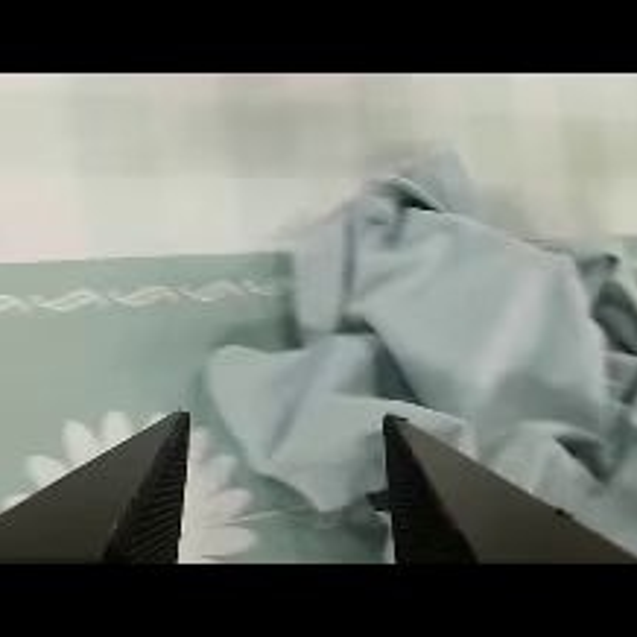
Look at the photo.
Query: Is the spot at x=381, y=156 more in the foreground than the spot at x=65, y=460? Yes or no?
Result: no
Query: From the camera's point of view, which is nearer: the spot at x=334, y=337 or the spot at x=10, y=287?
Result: spot at x=10, y=287
